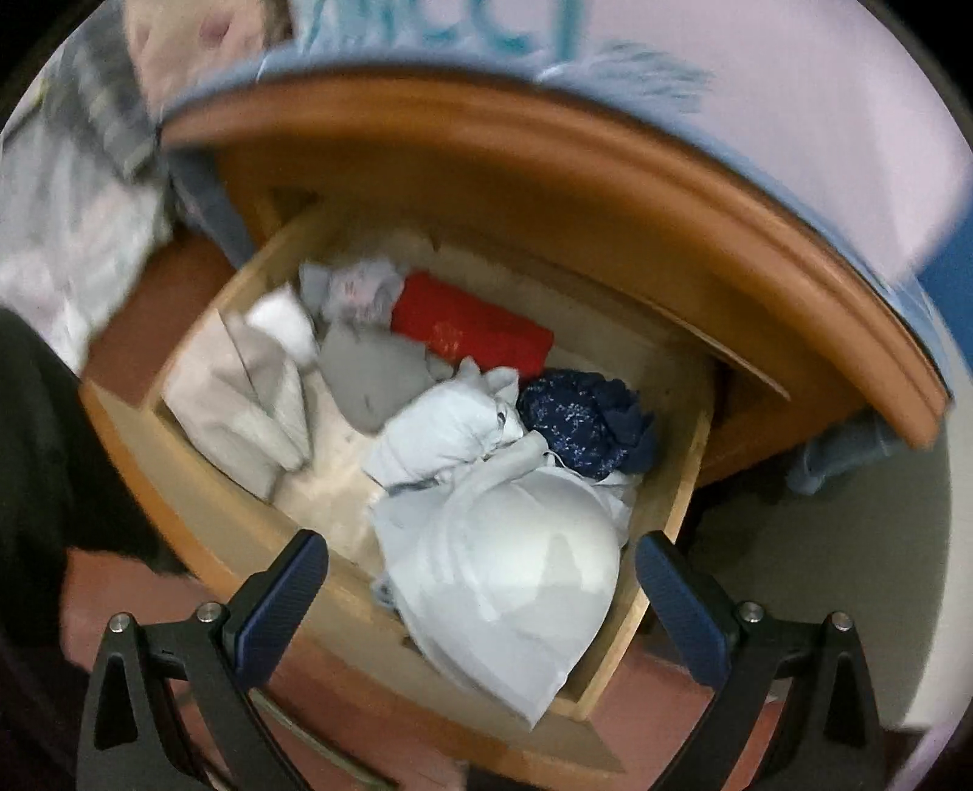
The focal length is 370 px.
Is the breadth of the white garment near (467, 415) smaller than 100 millimetres? Write 1 for yes and 0 for no. 1
longest dimension the white garment near (467, 415)
In mm, please. I'd guess 128 millimetres.
How far into the scene is the drawer near (224, 533), counting from the camera? In mm, please. I'd say 160 millimetres.
